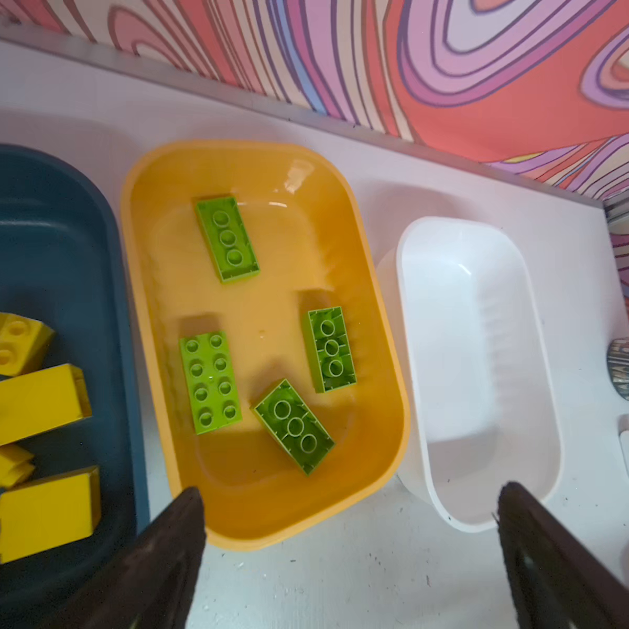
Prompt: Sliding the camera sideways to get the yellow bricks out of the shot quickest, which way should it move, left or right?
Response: right

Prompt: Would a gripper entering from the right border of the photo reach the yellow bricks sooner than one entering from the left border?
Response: no

